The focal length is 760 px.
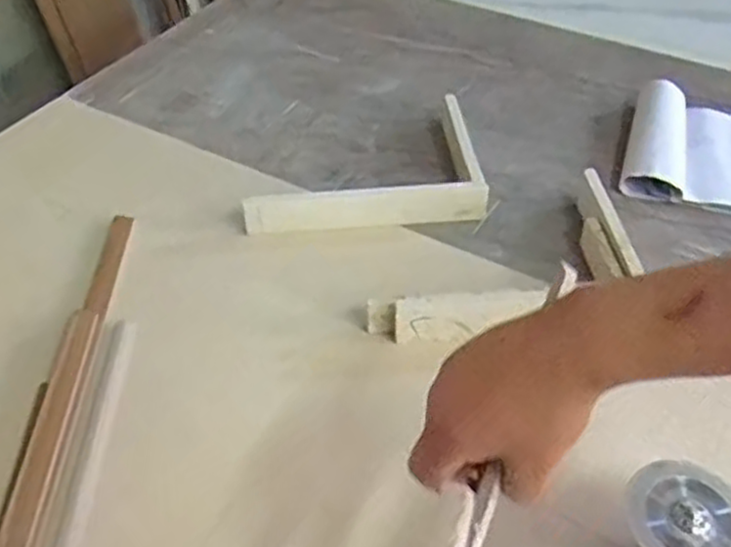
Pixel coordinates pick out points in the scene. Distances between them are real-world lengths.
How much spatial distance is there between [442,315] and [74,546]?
16.38 inches

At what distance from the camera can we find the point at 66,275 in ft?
2.892

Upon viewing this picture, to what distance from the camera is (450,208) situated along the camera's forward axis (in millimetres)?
940

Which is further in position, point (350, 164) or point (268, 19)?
point (268, 19)

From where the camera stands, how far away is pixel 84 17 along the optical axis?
2145 mm

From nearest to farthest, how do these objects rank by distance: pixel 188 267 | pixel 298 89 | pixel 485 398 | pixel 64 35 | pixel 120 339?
pixel 485 398
pixel 120 339
pixel 188 267
pixel 298 89
pixel 64 35

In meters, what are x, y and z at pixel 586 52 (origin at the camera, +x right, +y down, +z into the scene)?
(0.365, -0.365, 1.250)

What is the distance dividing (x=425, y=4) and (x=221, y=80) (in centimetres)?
42.5

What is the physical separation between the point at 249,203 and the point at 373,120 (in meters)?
0.296

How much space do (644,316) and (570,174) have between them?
67.6 centimetres

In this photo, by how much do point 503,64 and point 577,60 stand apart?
119 mm

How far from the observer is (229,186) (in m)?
0.996

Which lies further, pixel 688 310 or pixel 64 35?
pixel 64 35

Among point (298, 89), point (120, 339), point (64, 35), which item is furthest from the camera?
point (64, 35)

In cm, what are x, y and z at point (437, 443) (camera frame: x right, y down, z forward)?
(4.3, 10.1, 44.9)

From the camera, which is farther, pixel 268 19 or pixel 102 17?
pixel 102 17

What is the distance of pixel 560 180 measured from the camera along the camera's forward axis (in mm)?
1018

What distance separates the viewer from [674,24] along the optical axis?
4.946 feet

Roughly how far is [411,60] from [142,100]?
1.426 ft

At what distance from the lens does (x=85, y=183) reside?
1002 mm

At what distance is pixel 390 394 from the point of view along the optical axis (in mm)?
784

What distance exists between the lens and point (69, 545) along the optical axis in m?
0.659

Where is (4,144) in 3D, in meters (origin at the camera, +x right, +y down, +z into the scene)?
(-0.487, -0.175, 1.022)
